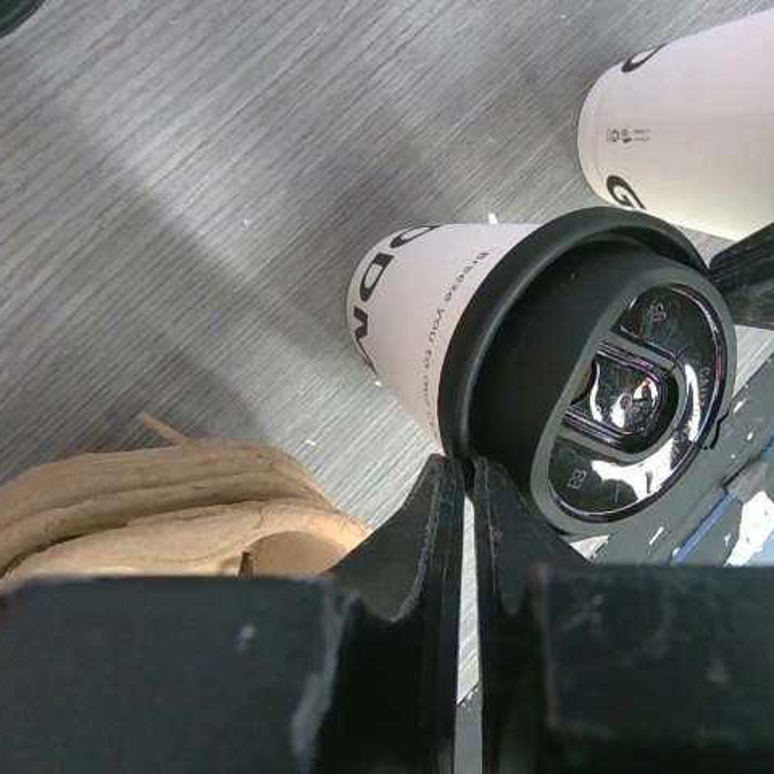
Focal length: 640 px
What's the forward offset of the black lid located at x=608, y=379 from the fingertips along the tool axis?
0.6 in.
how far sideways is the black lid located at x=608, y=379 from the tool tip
Right by 1.3 in.
